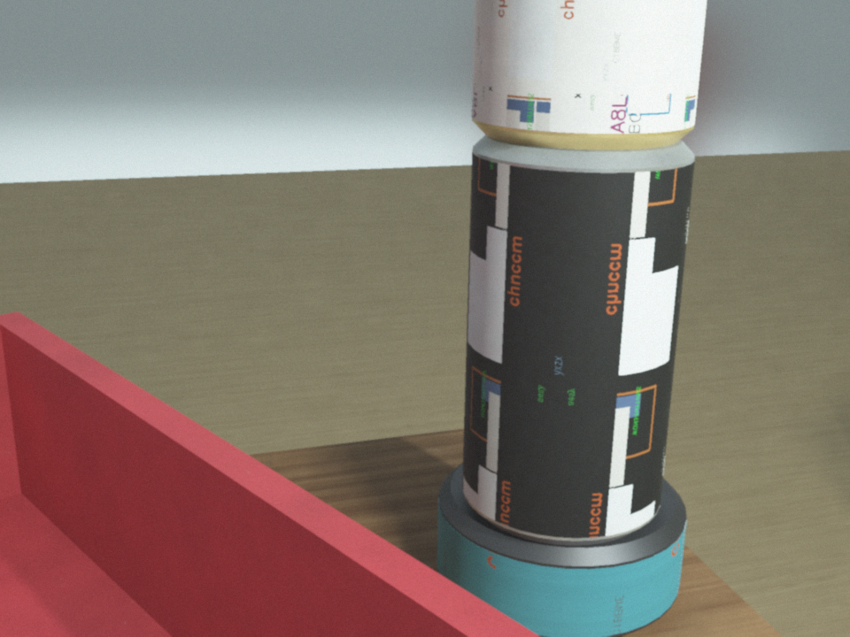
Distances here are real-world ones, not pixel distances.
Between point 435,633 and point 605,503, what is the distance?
0.107 meters

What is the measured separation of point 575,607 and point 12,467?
0.230 metres

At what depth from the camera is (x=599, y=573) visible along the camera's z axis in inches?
12.06

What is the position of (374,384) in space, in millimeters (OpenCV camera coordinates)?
(-110, 145, 2183)

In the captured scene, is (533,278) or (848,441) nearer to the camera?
(533,278)

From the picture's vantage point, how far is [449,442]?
1.506ft

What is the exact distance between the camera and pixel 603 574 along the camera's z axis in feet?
1.006

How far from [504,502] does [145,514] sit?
0.112 meters

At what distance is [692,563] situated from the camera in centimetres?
36.5

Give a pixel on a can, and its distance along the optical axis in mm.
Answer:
[572, 335], 283 mm

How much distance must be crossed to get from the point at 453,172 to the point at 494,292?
4.503m

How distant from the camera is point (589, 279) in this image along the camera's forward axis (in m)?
0.278

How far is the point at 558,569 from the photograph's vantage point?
306mm

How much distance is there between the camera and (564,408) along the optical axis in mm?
290

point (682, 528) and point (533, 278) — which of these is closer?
point (533, 278)

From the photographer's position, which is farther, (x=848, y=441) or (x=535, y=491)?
(x=848, y=441)

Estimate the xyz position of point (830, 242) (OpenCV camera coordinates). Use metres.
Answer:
(1.428, -0.267, 3.507)

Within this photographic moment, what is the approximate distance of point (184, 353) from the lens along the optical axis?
2.350 m
